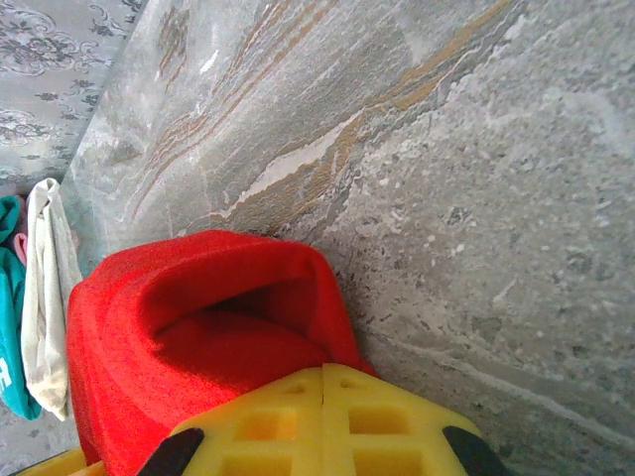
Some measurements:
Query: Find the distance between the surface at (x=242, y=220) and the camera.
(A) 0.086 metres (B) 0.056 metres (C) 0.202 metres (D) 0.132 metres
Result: D
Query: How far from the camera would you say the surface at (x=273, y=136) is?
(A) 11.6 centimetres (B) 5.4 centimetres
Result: A
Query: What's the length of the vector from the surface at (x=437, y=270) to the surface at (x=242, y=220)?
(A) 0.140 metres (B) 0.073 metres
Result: B
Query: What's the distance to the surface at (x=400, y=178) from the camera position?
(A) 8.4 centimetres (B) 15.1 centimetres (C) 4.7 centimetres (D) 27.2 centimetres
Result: A
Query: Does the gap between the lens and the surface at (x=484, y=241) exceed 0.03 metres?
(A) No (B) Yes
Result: B
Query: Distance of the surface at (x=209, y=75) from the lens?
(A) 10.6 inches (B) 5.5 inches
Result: B
